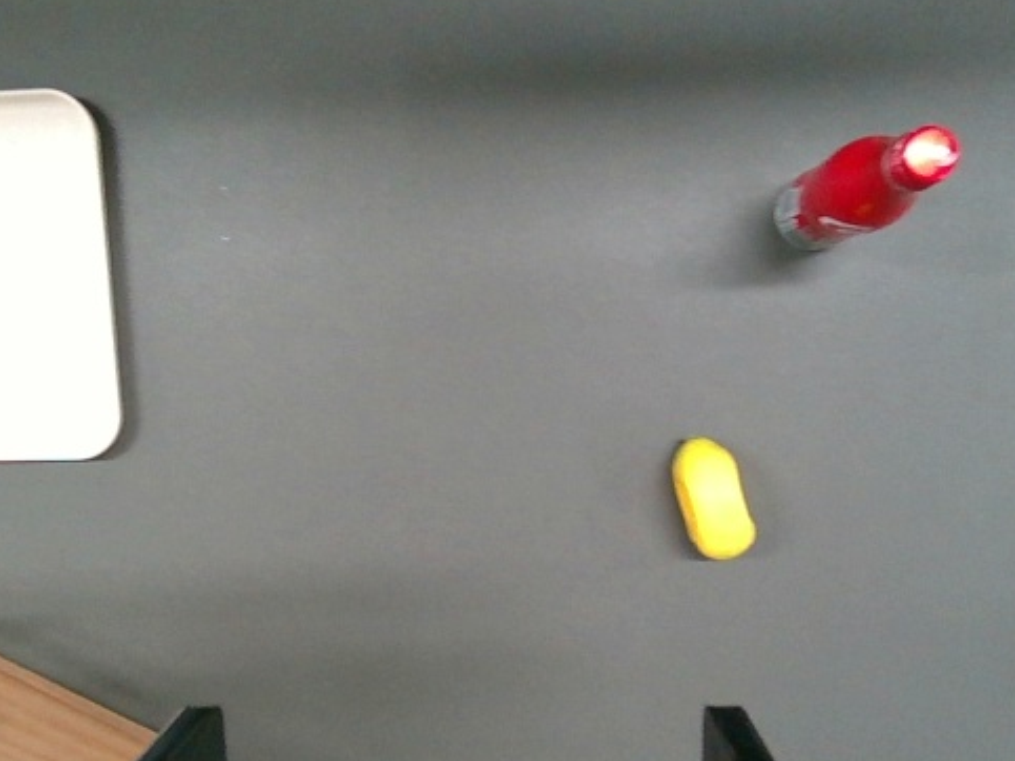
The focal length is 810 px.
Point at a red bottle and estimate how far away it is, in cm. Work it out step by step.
Pixel: (862, 190)
Opposite edges: (849, 146), (887, 223)
Size in the image = sqrt((887 - 849)^2 + (223 - 146)^2) = 86 px
True size ≈ 4.6 cm
Depth = focal length * true size / size in the image = 810 * 4.6 / 86 = 43.3 cm
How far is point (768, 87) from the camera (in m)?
0.55
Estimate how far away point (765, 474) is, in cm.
58.0
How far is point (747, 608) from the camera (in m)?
0.59
